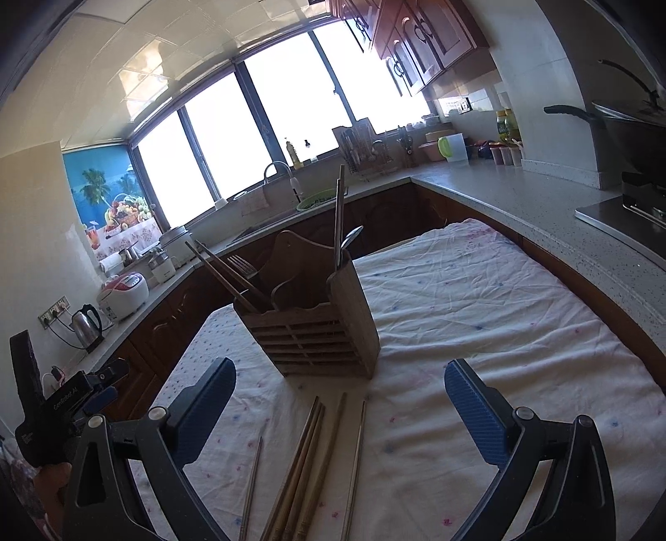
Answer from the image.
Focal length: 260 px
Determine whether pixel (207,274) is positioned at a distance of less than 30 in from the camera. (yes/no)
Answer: No.
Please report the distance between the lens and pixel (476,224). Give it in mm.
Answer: 542 mm.
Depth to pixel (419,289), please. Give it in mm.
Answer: 418 mm.
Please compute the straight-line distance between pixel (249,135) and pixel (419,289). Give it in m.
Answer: 2.036 m.
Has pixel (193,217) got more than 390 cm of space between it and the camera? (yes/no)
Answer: No.
